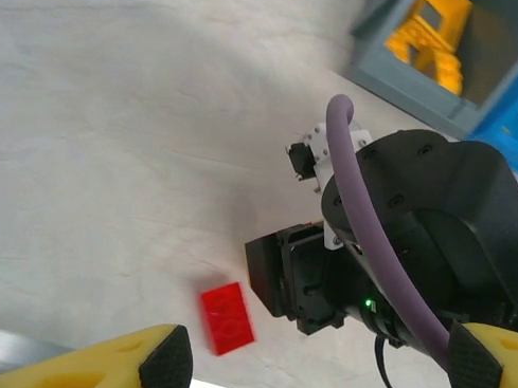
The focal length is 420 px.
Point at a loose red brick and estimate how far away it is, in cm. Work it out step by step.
Position in the image: (228, 317)
Edges: (216, 286), (233, 350)
Span in the image = √((233 - 216)² + (350 - 286)²) = 66 px
Real span ≈ 4.8 cm
Depth = focal length × real span / span in the image = 420 × 4.8 / 66 = 30.5 cm
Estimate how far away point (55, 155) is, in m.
0.298
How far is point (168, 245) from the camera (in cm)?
32.2
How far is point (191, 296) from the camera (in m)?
0.322
